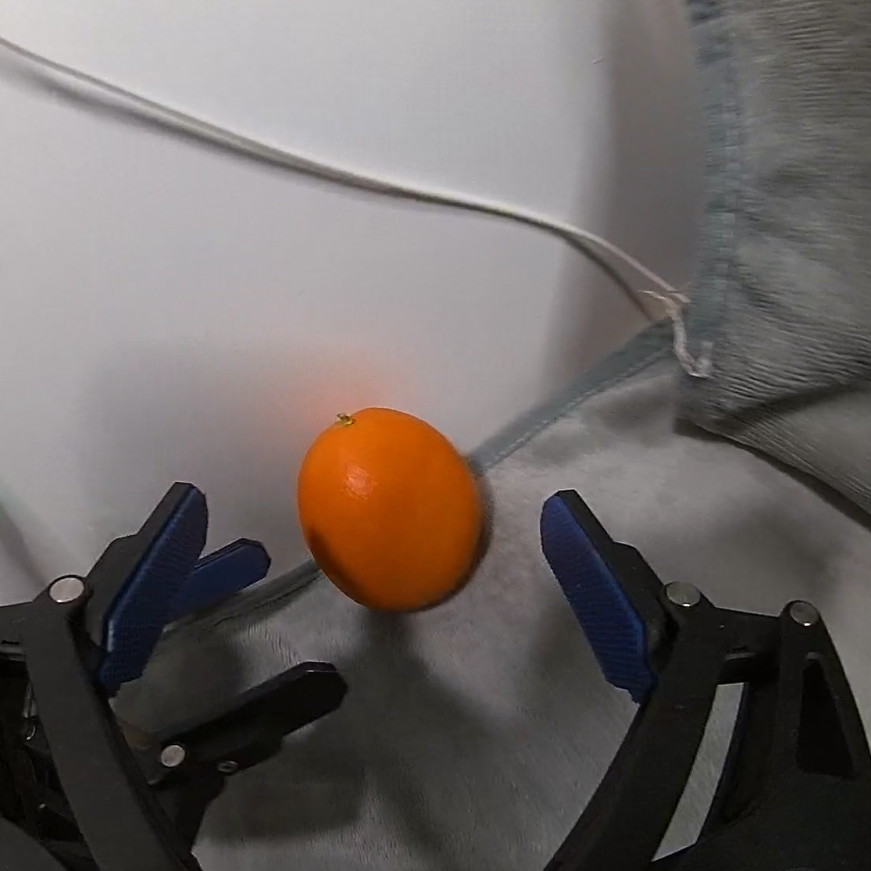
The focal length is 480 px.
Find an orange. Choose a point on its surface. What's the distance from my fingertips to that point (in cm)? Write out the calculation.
Where the fingertips would meet: pixel (374, 496), depth ~ 12.9 cm
Orange: pixel (389, 506), depth ~ 15.5 cm
Ahead = object depth - fingertip depth = 15.5 - 12.9 = 2.6 cm
Right of the fingertips ~ 0.5 cm
Down from the fingertips ~ 1.1 cm
Distance = sqrt(ahead**2 + right**2 + down**2) = sqrt(2.6**2 + 0.5**2 + 1.1**2) = 2.9 cm
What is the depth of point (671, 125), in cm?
16.1
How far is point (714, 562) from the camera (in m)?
0.11
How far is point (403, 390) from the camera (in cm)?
21.0
